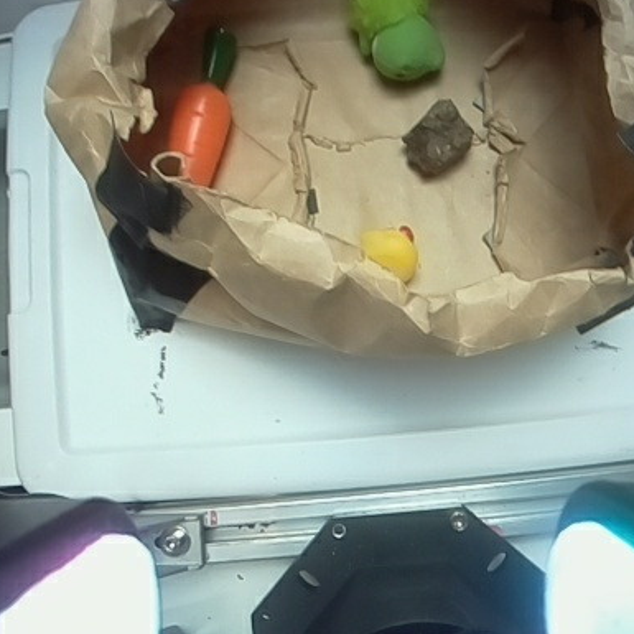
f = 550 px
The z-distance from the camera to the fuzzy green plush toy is 27.7 cm.
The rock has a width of 3.6 cm.
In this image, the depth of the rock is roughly 28.9 cm.
